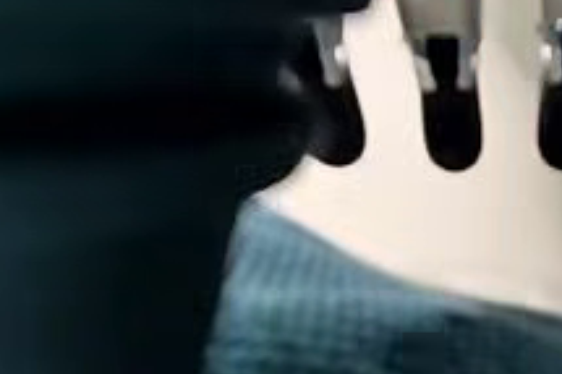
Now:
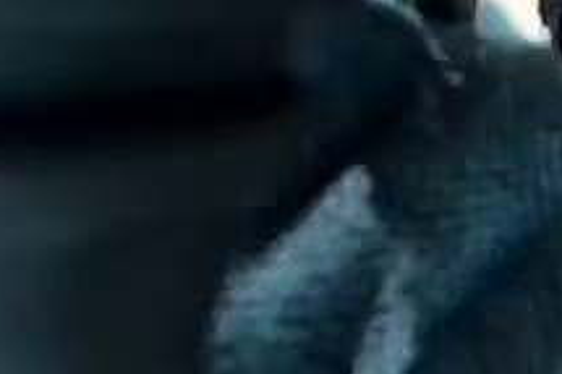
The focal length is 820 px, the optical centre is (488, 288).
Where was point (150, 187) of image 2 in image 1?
on the gripper
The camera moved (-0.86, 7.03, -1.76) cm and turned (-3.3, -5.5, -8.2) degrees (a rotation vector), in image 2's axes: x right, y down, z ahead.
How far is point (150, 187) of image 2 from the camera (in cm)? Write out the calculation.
Match in image 1: it moves with the camera, so can't triangulate
Estimated depth ~ 5.4 cm
